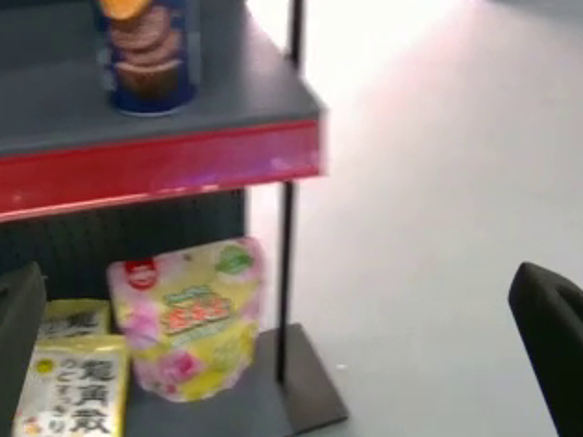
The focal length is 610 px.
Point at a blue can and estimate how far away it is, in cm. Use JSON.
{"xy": [148, 52], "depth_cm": 40.1}
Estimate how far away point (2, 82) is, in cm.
47.9
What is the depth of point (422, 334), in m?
1.67
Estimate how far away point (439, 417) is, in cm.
147.5
